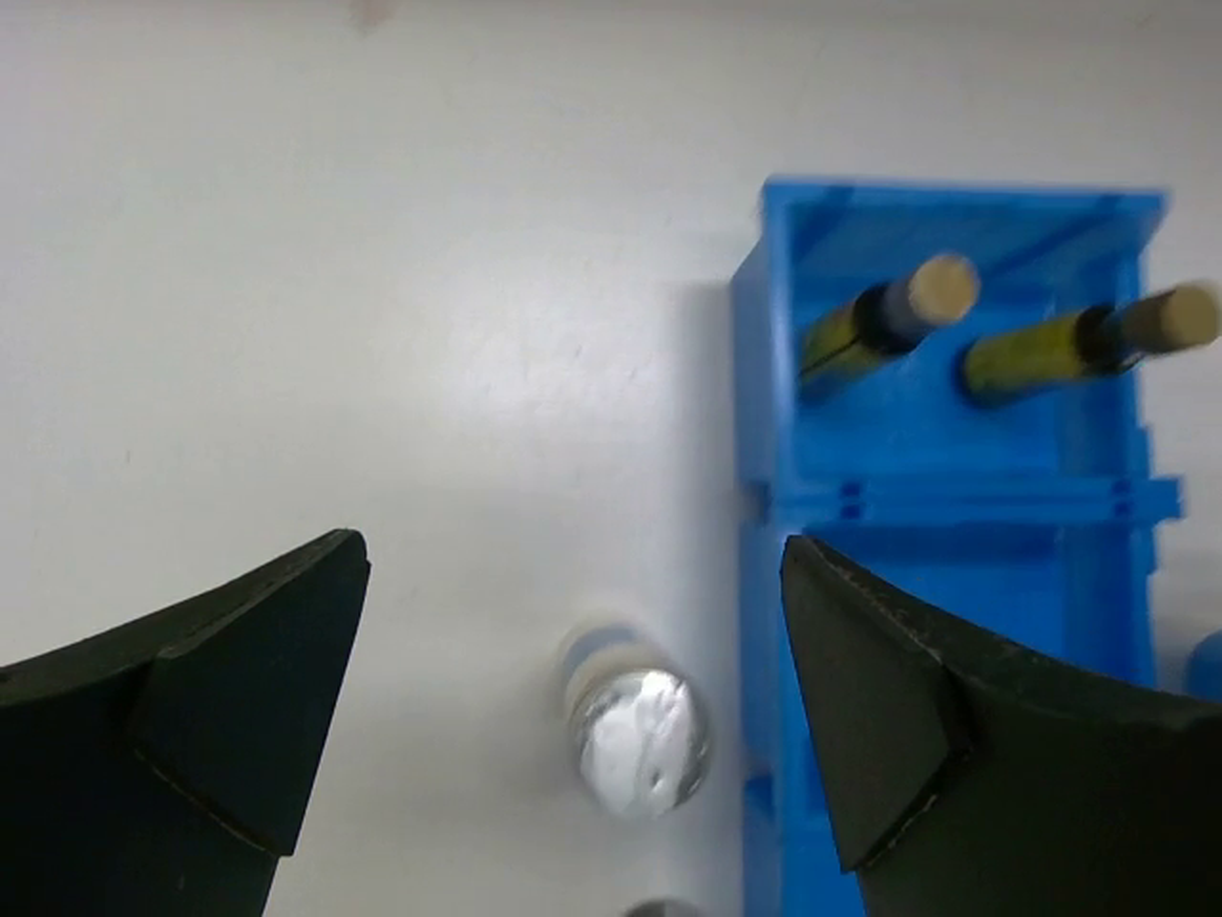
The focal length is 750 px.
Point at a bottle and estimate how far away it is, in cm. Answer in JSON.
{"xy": [1093, 342], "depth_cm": 35.4}
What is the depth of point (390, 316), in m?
0.441
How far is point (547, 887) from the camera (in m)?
0.431
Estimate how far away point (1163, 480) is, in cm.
35.8
